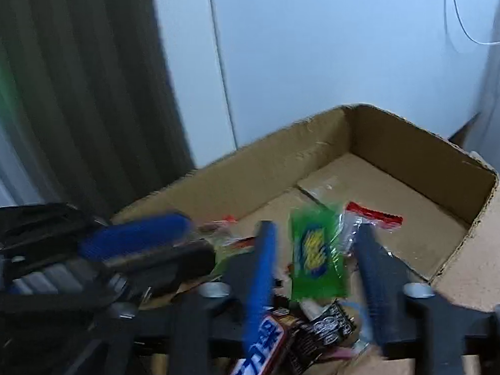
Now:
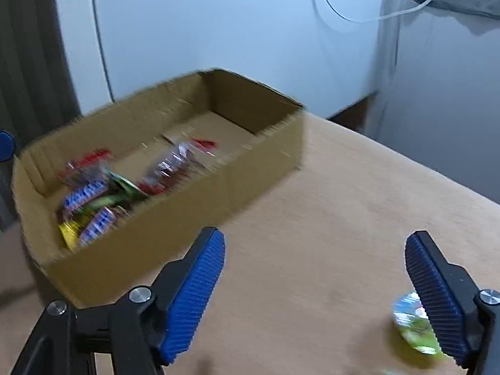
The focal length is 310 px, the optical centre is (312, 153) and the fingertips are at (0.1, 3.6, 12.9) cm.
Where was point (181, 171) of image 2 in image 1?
[352, 255]
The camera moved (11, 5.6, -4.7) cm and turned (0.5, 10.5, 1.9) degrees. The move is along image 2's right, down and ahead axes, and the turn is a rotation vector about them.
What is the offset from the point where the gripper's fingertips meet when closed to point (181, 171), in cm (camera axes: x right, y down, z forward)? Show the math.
In image 1: (352, 255)
Lens distortion: too large to triangulate
Depth ≈ 25.0 cm
Right of the camera ≈ -11.3 cm
Down from the camera ≈ 1.6 cm
From the fingertips = (right, down, depth) − fingertips = (-11.3, 1.6, 25.0) − (0.1, 3.6, 12.9) = (-11.4, -2.0, 12.1) cm
Would the fingertips close on that exact spot? no
